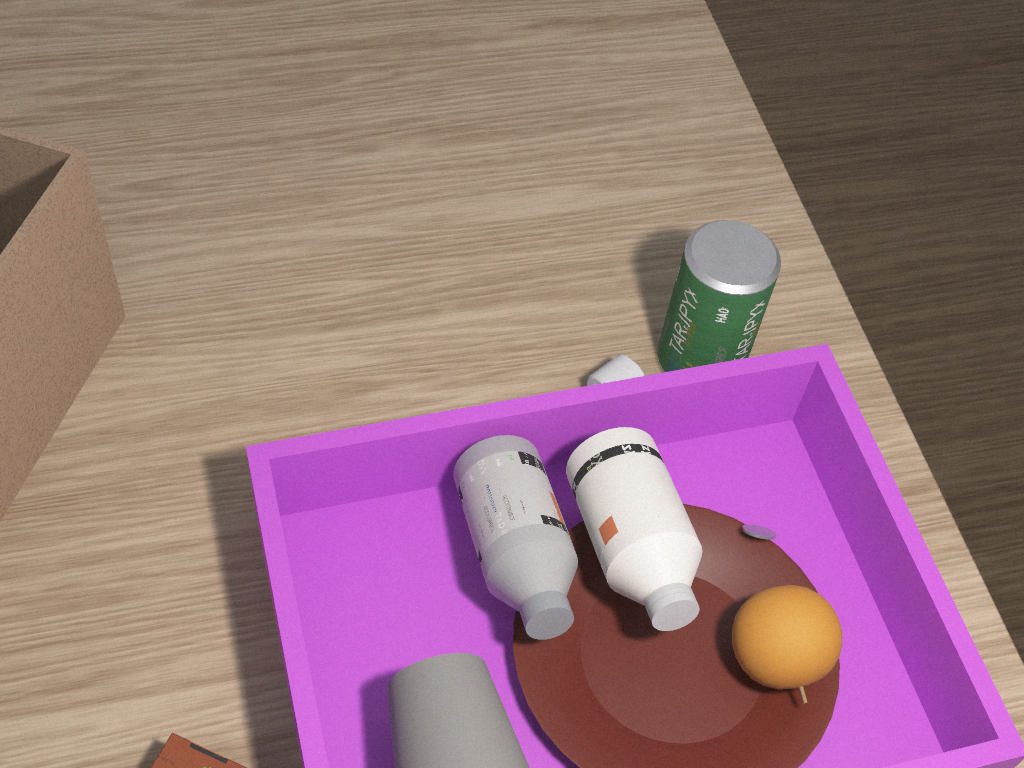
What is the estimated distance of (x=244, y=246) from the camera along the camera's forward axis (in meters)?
1.05

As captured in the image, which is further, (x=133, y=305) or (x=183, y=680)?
(x=133, y=305)

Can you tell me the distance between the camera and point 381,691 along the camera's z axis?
2.794 feet

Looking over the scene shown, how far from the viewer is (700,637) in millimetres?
885

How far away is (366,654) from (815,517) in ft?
1.06

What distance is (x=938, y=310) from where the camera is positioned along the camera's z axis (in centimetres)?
225.4

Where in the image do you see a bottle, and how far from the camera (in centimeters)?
(518,531), 83.6 centimeters

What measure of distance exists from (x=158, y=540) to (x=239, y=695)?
124 millimetres

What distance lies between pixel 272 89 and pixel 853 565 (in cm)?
61.5

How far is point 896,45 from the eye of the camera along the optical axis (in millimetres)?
2635

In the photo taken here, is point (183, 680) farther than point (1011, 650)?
No

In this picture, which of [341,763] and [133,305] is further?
[133,305]

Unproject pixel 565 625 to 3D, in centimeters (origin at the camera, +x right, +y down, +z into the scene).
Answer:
(3.2, 14.5, 82.6)

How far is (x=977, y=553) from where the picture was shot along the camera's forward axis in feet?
6.53

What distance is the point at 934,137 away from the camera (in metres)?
2.49

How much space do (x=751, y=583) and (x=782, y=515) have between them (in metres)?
0.07

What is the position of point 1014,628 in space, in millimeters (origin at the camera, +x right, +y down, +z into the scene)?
(704, 343, 1923)

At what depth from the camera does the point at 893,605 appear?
88.9 centimetres
